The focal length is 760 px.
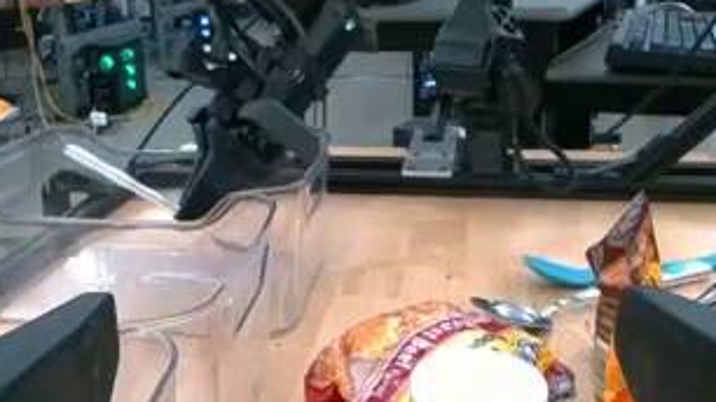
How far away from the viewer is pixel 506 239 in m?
0.661

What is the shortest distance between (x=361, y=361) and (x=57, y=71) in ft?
13.828

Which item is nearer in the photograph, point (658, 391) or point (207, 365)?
point (658, 391)

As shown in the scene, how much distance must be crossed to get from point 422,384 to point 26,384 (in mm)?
199

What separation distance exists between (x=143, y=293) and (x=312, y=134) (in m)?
0.182

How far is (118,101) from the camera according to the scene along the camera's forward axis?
14.609 ft

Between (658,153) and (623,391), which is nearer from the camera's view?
(623,391)

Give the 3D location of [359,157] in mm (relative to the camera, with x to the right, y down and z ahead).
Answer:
(-1, -48, 837)

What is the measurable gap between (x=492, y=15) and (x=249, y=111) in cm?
31.3

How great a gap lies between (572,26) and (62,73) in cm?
363.1

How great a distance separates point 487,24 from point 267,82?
0.849ft

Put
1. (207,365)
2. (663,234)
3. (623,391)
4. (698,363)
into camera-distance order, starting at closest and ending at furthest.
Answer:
(698,363)
(207,365)
(623,391)
(663,234)

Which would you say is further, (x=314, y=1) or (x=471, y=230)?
(x=471, y=230)

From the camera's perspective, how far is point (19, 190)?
66.5 cm

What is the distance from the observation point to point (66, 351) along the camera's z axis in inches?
3.40

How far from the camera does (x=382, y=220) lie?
0.708 m

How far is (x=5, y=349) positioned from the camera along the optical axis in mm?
82

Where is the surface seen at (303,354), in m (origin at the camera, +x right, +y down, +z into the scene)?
(-0.036, 0.098, 0.488)

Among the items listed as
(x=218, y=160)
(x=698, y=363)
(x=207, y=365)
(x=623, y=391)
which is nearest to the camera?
(x=698, y=363)

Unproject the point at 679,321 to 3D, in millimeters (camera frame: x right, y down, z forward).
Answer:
(38, 14, 95)

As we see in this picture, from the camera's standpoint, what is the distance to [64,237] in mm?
607

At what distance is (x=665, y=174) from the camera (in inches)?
30.37

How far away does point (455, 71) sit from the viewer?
0.728 m
